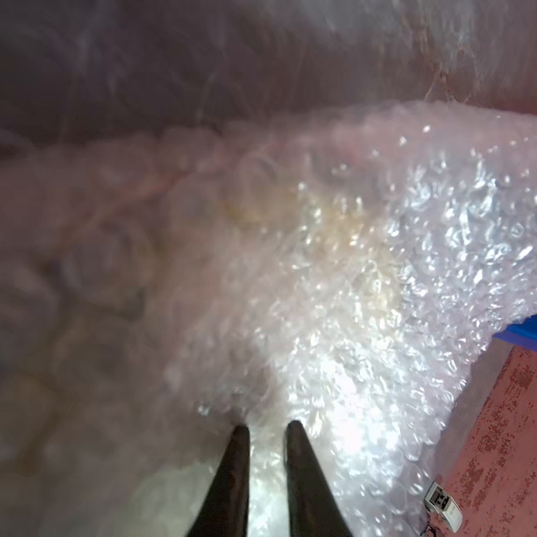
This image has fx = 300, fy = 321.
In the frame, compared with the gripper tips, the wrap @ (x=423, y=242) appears higher.
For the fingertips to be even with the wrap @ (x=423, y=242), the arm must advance 4 centimeters.
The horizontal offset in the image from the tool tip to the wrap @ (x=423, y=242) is 5 centimeters to the right.
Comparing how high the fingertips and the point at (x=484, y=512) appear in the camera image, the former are higher.
